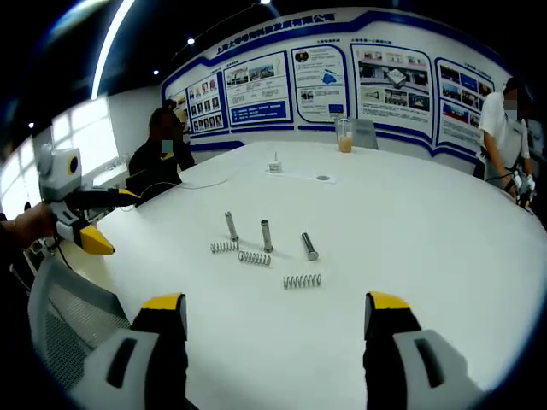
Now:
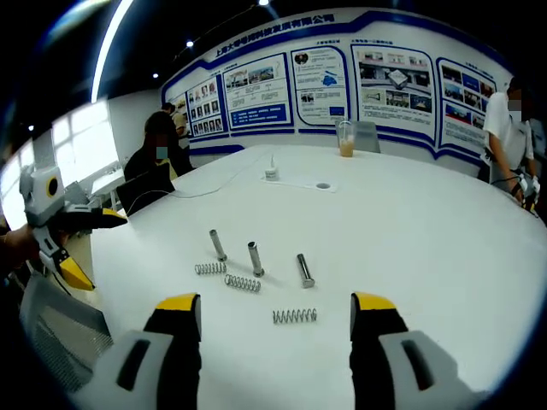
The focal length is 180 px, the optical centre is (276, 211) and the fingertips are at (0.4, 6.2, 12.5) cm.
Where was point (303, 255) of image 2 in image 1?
[307, 234]
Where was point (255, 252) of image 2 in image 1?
[266, 229]
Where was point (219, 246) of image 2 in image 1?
[232, 227]
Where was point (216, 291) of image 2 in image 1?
[230, 267]
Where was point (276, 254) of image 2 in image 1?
[284, 234]
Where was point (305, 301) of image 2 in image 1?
[311, 270]
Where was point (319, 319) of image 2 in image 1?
[323, 284]
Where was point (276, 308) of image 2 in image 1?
[286, 274]
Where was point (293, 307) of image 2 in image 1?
[301, 273]
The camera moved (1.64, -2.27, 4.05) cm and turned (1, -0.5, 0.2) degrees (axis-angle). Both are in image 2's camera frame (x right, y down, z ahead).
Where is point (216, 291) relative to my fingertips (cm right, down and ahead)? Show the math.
Match in image 1: (230, 267)
Lens distortion: too large to triangulate
Depth ≈ 23.0 cm
Right of the camera ≈ -8.6 cm
Down from the camera ≈ 11.6 cm
From the fingertips = (right, down, depth) − fingertips = (-8.6, 11.6, 23.0) − (0.4, 6.2, 12.5) = (-9.0, 5.4, 10.5) cm
Between the fingers? no
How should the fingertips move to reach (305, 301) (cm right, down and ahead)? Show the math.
Match in image 1: (311, 270)
Lens distortion: too large to triangulate
Depth ≈ 20.7 cm
Right of the camera ≈ 3.7 cm
Down from the camera ≈ 11.6 cm
From the fingertips = (right, down, depth) − fingertips = (3.7, 11.6, 20.7) − (0.4, 6.2, 12.5) = (3.3, 5.4, 8.2) cm
Between the fingers? no
